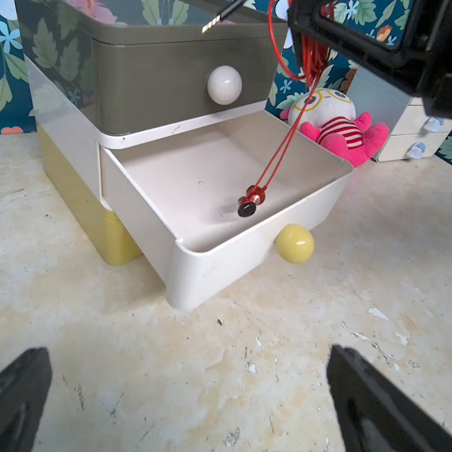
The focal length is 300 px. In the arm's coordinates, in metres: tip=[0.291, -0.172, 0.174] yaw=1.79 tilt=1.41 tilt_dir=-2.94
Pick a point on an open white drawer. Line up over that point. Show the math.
Open white drawer: pixel (216, 271)
Going straight down, the gripper lands: below the image
Error right in the image ≈ 0.023 m
Error up in the image ≈ 0.086 m
Image right, in the arm's axes = (cos(yaw), sin(yaw)) = (cos(1.79), sin(1.79)) = (-0.217, 0.976)
Image up, in the arm's axes = (-sin(yaw), cos(yaw)) = (-0.976, -0.217)
Move = error right * image right + error up * image up = 0.023 * (-0.217, 0.976) + 0.086 * (-0.976, -0.217) = (-0.089, 0.004) m
Goal = tip + move = (0.291, -0.172) + (-0.089, 0.004) = (0.202, -0.168) m
Distance to move = sqrt((-0.089)^2 + 0.004^2) = 0.089 m
Lined up already (within 0.02 m)? 0.089 >= 0.02, so no
